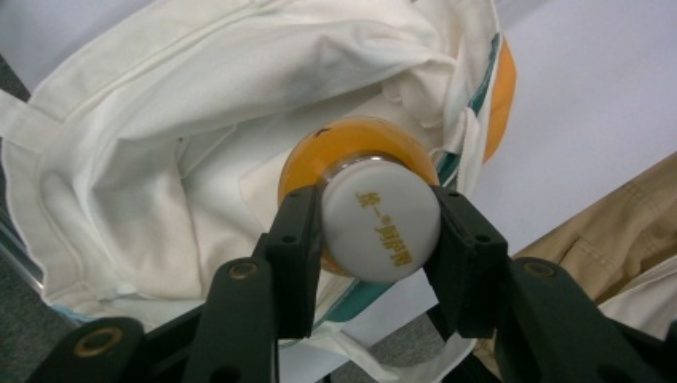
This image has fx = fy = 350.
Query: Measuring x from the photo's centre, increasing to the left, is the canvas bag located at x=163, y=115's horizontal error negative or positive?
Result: Positive
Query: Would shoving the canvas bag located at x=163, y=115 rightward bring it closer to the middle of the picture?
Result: Yes
